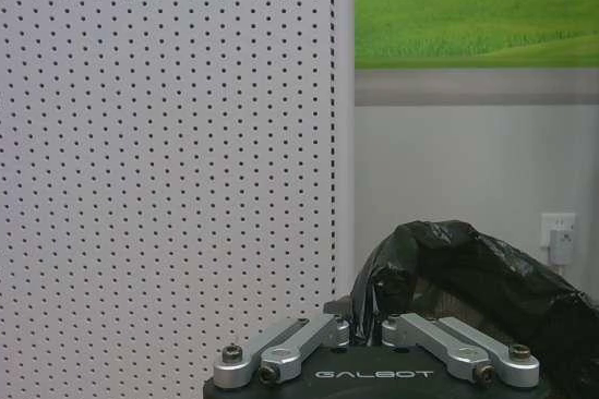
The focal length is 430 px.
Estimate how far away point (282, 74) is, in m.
0.477
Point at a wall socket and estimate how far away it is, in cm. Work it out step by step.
Position in the image: (551, 220)
Opposite edges: (541, 230), (574, 230)
Span in the image = 574 - 541 = 33 px
Actual span: about 7.8 cm
Distance = focal length * actual span / span in the image = 430 * 7.8 / 33 = 101.6 cm
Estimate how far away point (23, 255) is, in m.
0.502
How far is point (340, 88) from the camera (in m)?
0.487
